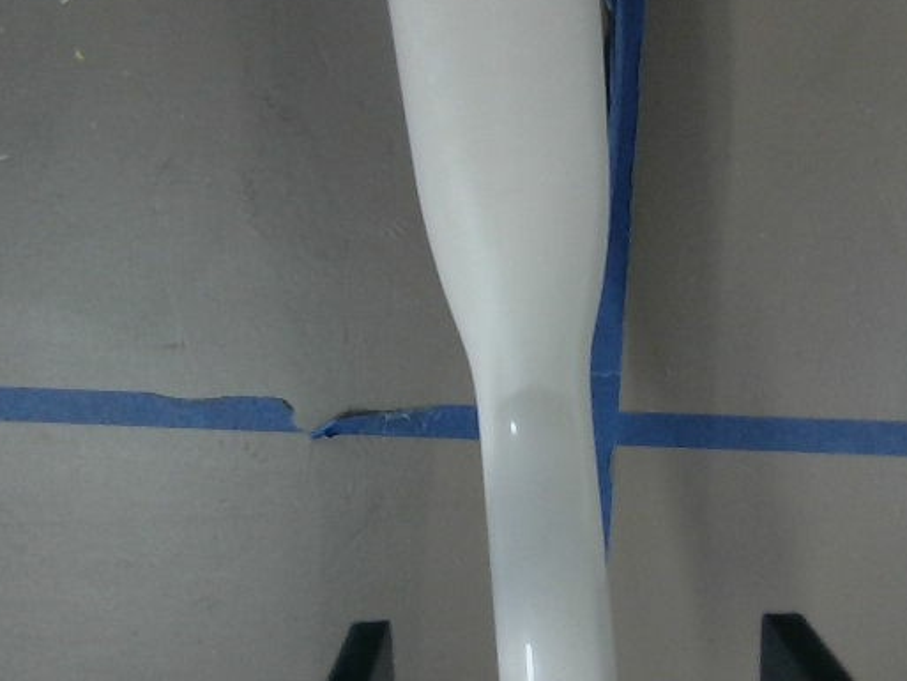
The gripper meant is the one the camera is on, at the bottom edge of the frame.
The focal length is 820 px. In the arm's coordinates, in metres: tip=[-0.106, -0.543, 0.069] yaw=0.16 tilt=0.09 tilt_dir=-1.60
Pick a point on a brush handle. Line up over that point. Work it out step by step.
Brush handle: at (510, 197)
Going straight down, the gripper lands at: (574, 654)
Error right in the image ≈ -0.010 m
Error up in the image ≈ 0.088 m
Image right, in the arm's axes = (cos(yaw), sin(yaw)) = (cos(0.16), sin(0.16)) = (0.987, 0.159)
Image up, in the arm's axes = (-sin(yaw), cos(yaw)) = (-0.159, 0.987)
Move = error right × image right + error up × image up = -0.010 × (0.987, 0.159) + 0.088 × (-0.159, 0.987) = (-0.024, 0.085) m
Target = tip + move = (-0.106, -0.543) + (-0.024, 0.085) = (-0.130, -0.458) m
Distance to move = √((-0.024)² + 0.085²) = 0.088 m
Already lined up (within 0.02 m)? 0.088 ≥ 0.02, so no
